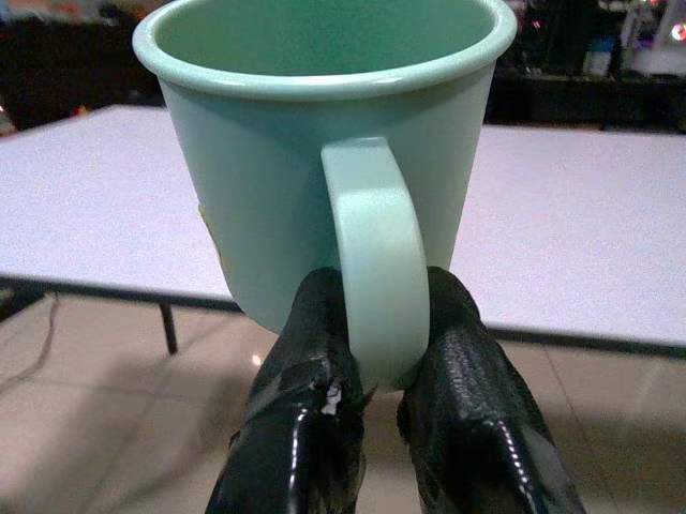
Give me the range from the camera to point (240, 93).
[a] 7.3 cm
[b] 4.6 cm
[a]
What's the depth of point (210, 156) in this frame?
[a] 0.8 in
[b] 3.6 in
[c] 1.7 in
[b]
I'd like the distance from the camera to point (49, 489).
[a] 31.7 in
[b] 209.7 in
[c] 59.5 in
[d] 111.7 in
[a]
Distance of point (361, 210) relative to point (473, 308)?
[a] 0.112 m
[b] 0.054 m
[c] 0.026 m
[c]
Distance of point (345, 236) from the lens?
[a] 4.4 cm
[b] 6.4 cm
[b]
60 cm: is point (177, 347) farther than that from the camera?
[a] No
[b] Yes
[b]
